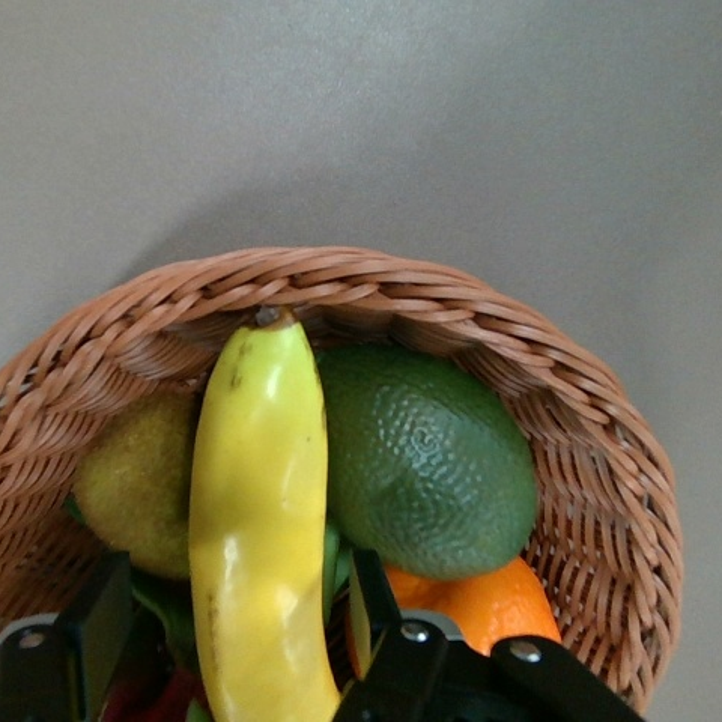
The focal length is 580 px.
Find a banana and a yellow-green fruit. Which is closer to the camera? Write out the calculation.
Banana: pixel (259, 482), depth ≈ 14.4 cm
Yellow-green fruit: pixel (131, 485), depth ≈ 17.9 cm
Comparison: 14.4 < 17.9
Closer to the camera: banana
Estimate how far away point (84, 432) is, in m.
0.20
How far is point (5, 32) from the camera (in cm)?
19.8
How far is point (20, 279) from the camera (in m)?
0.22
